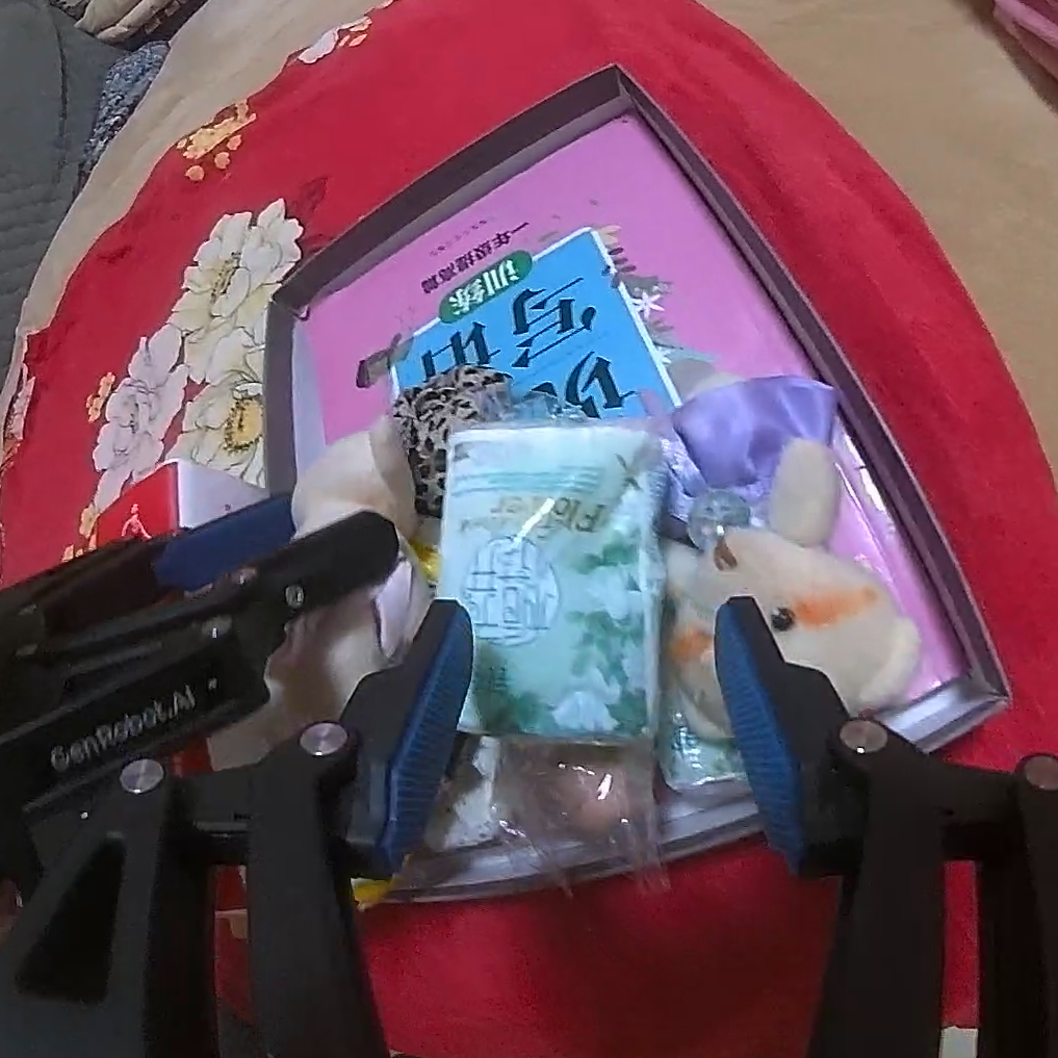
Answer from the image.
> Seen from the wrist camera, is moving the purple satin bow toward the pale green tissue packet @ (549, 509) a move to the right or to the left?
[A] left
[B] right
A
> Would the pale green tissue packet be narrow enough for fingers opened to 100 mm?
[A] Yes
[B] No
A
